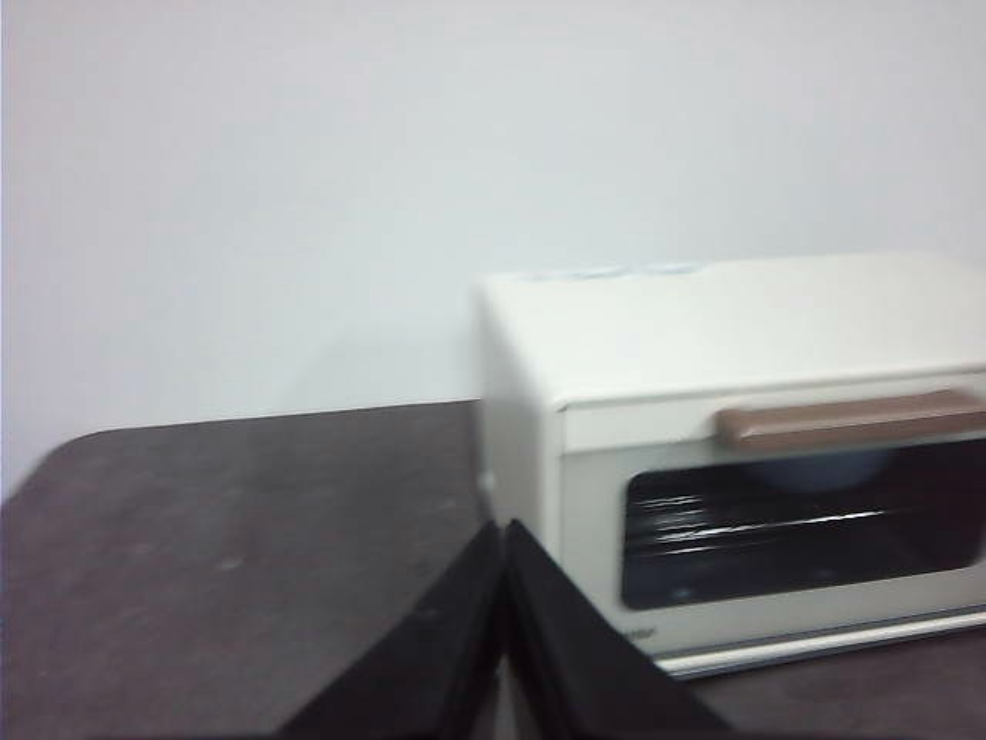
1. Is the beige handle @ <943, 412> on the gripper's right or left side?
right
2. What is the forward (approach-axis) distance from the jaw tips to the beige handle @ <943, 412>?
19.0 cm
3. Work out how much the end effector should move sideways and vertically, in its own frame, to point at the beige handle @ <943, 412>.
right by 20.0 cm, down by 6.0 cm
